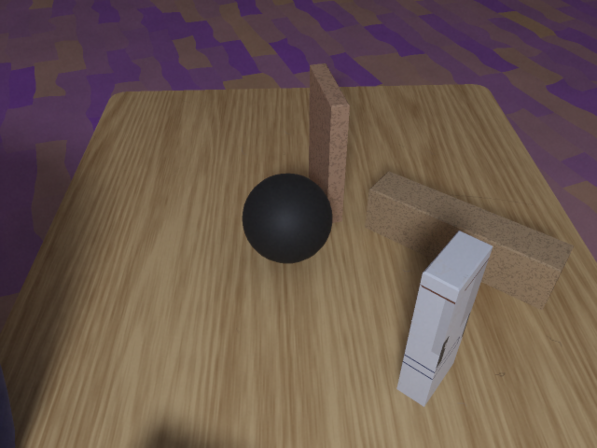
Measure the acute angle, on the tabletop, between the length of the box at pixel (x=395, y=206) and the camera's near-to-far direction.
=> about 53°
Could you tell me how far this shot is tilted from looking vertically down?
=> about 48°
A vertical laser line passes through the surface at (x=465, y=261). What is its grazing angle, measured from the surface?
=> about 90°
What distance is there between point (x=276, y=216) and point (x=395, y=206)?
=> about 3 inches
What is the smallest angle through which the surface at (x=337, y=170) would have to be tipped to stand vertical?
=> about 0°
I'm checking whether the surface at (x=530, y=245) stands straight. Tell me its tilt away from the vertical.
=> about 90°
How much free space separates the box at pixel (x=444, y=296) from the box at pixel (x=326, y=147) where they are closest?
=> about 4 inches
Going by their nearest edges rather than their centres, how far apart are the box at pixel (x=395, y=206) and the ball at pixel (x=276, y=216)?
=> about 1 inch
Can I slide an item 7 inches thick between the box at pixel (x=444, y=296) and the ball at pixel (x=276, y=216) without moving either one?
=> no
